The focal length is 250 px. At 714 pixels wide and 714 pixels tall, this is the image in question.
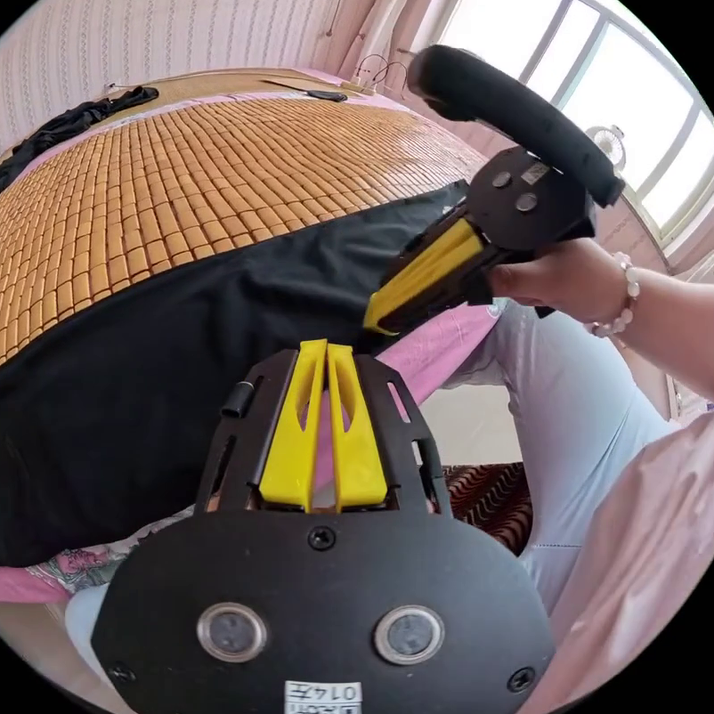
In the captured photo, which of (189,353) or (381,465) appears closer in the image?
(381,465)

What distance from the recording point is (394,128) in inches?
26.20

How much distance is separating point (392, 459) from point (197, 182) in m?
0.457

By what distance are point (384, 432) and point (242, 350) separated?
17.0 cm

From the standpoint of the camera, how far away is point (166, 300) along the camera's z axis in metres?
0.193

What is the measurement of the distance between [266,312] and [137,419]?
0.500 ft

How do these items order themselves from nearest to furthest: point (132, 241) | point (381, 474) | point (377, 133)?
1. point (381, 474)
2. point (132, 241)
3. point (377, 133)

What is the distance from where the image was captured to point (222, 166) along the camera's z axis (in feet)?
1.058

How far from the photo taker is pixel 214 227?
255 mm

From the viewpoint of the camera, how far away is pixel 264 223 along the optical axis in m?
0.286

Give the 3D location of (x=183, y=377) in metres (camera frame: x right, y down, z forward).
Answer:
(-0.144, 0.019, 0.178)

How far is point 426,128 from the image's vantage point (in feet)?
2.685

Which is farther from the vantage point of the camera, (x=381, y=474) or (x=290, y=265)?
(x=290, y=265)

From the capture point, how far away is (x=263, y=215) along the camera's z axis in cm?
29.2

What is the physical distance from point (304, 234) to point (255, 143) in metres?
0.345

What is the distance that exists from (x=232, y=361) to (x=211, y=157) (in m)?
0.434

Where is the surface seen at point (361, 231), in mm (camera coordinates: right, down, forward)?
(8, -171, 316)

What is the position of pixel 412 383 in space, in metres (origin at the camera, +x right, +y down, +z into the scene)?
(0.063, 0.030, 0.282)

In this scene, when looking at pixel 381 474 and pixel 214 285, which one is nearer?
pixel 381 474

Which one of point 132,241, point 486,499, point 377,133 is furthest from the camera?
point 377,133

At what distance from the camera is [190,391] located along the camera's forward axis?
17.7 cm

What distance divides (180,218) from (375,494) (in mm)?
368

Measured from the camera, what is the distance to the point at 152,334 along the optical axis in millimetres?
177
